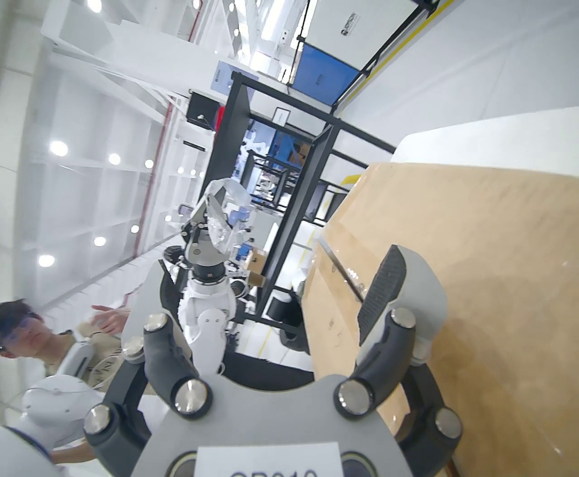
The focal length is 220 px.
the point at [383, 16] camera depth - 1993 mm
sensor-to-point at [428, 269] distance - 85 mm
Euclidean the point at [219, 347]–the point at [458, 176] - 459 mm
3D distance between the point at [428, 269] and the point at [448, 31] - 2386 mm
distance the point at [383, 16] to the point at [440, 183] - 3065 mm
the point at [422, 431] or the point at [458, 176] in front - the point at [422, 431]
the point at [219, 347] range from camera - 434 mm
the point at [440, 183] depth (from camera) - 149 mm
